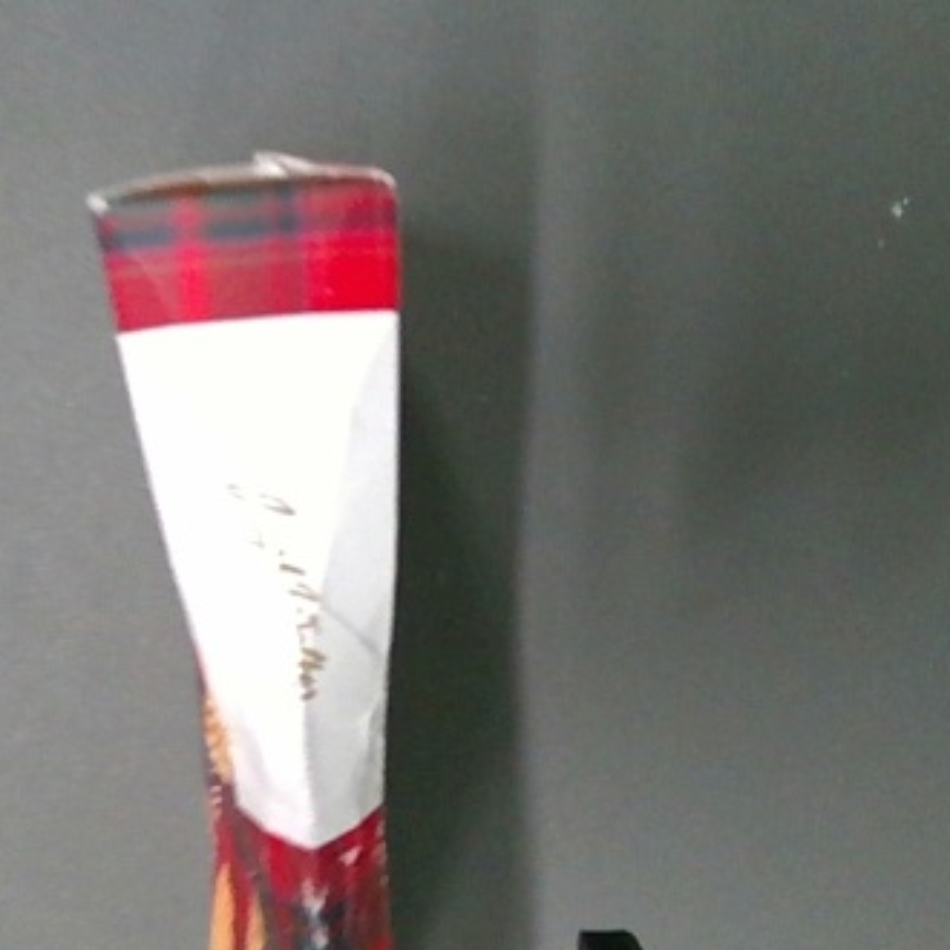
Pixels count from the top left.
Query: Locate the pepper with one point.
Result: not visible
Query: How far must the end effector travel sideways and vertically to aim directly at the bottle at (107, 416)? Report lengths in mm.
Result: not in this picture
